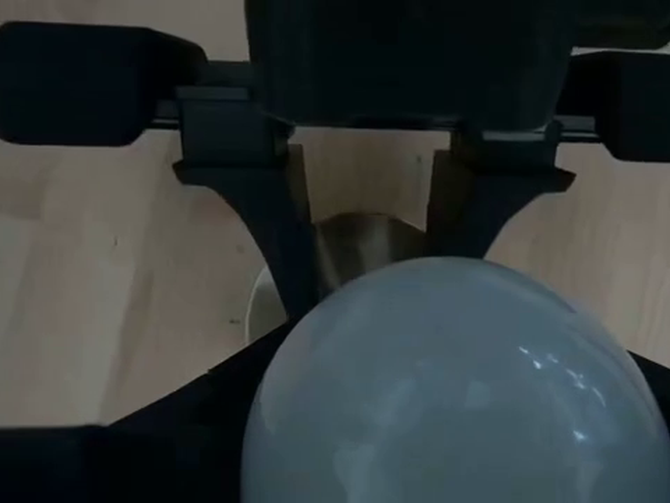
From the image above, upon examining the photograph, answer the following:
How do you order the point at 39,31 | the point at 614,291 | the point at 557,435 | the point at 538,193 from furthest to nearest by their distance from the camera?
1. the point at 614,291
2. the point at 538,193
3. the point at 39,31
4. the point at 557,435

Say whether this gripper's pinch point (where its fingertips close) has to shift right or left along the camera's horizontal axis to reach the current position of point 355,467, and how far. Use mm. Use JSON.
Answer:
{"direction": "left", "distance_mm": 19}

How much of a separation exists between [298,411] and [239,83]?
81 millimetres

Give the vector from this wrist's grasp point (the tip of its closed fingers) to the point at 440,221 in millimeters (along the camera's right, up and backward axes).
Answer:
(12, 29, -33)

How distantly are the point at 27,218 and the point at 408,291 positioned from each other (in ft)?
0.62

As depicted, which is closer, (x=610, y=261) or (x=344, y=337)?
(x=344, y=337)

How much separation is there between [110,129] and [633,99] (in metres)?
0.12

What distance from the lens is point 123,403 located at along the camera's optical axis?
0.20 m

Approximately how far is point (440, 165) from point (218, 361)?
0.405ft

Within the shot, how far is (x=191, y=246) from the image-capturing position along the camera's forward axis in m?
0.20

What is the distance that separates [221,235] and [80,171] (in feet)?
0.20

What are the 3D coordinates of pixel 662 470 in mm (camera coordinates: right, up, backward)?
(44, -29, -56)

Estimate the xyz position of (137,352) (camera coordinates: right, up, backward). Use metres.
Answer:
(-0.082, -0.042, -0.198)

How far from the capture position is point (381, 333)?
6.3 centimetres

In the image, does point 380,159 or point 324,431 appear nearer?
point 324,431

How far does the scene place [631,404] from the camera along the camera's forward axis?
5.8 cm

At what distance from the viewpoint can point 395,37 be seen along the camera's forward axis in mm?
59

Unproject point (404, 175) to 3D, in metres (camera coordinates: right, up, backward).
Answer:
(0.031, 0.034, -0.200)

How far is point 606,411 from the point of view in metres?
0.06

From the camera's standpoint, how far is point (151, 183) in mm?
198

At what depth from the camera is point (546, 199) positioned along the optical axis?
0.654ft

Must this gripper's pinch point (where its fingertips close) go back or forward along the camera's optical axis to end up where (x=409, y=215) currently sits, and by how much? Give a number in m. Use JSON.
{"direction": "forward", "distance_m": 0.093}

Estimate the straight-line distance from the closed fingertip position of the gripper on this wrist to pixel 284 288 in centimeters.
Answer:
4.9

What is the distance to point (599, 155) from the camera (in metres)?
0.20

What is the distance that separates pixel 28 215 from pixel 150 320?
6.4 centimetres

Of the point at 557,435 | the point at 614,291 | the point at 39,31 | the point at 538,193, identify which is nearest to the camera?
the point at 557,435

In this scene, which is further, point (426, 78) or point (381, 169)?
point (381, 169)
